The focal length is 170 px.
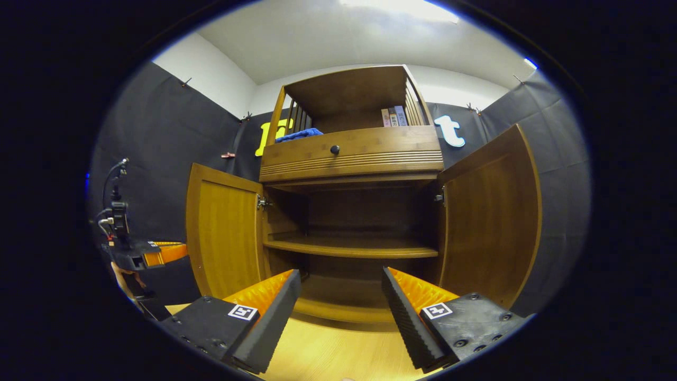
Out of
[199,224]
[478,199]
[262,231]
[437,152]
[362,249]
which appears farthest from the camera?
[262,231]

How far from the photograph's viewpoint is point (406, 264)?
674mm

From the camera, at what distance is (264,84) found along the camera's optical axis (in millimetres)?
1678

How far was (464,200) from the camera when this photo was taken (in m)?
0.26

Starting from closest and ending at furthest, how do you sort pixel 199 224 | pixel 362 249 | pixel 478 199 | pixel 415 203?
pixel 478 199
pixel 199 224
pixel 362 249
pixel 415 203

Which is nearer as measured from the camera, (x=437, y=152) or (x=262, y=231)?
(x=437, y=152)

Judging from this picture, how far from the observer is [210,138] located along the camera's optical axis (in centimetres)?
83.2

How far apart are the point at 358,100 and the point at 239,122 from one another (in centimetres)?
100.8

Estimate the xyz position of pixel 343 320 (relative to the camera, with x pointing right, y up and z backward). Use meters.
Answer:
(0.013, -0.467, -0.405)

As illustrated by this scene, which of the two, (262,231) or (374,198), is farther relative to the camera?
(374,198)

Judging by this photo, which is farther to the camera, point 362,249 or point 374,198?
point 374,198

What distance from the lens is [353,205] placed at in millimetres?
777

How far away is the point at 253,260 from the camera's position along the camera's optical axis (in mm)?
466

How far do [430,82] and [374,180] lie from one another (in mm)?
1628

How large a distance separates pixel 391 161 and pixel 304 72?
2.08 metres

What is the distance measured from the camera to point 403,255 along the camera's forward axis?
0.39 m

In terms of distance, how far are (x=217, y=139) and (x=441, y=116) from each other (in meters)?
1.58

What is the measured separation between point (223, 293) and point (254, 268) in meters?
0.16

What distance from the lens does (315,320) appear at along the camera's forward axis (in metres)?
0.45

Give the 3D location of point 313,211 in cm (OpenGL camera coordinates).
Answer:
(-12.7, -9.5, -82.6)

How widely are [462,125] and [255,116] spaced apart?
5.211 feet

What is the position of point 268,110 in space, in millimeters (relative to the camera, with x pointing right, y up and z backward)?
(-752, 1014, -1481)

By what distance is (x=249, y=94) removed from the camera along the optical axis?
1552 mm
